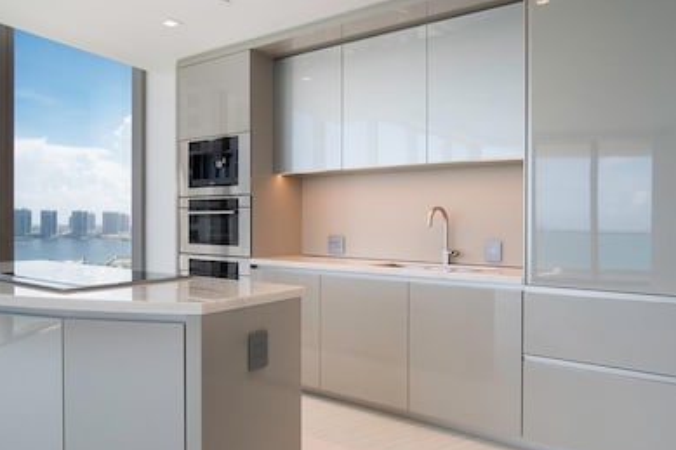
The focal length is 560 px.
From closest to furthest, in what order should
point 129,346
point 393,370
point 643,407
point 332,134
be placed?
point 129,346
point 643,407
point 393,370
point 332,134

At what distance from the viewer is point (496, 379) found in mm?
2961

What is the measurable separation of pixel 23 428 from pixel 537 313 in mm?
2309

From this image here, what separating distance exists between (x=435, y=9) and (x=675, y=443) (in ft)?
8.23

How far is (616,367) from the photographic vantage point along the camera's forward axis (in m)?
2.62

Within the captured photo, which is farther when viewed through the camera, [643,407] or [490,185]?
[490,185]

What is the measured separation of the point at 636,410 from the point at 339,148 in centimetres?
233

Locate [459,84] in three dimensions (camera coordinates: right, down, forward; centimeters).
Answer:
(70, -82, 340)

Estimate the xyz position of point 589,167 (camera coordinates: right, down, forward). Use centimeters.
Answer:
(116, -26, 273)

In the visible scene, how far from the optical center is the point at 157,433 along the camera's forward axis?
1706 mm

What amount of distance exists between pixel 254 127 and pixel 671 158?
260 centimetres

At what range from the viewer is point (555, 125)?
2.83 m

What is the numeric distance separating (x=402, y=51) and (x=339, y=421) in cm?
232

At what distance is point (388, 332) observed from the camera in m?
3.38

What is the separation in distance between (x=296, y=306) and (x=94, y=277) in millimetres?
836

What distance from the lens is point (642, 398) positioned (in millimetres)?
2546

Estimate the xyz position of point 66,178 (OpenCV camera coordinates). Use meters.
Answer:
(-2.16, -0.37, 4.36)

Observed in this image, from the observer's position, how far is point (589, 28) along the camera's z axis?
9.03ft

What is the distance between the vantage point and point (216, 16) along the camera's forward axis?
3608mm

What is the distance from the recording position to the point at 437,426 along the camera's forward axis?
3247mm

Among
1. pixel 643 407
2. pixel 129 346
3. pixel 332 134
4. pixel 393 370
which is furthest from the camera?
pixel 332 134

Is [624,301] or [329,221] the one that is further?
[329,221]

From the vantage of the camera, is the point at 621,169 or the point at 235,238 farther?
the point at 235,238
